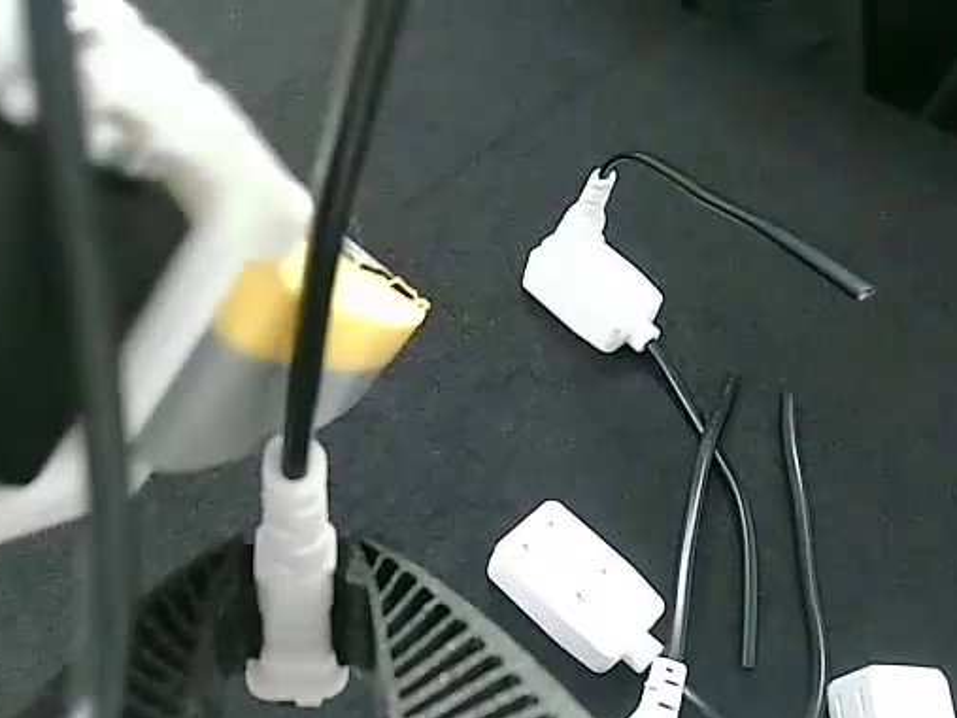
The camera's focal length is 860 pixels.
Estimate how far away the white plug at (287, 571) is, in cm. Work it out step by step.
Actual span ≈ 1.2 cm
Edges: (254, 569), (335, 574)
Apparent span = √((335 − 254)² + (574 − 569)²) = 81 px
Distance = focal length × actual span / apparent span = 860 × 1.2 / 81 = 12.7 cm
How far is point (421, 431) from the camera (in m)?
0.313
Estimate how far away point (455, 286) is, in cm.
35.2
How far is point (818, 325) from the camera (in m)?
0.338
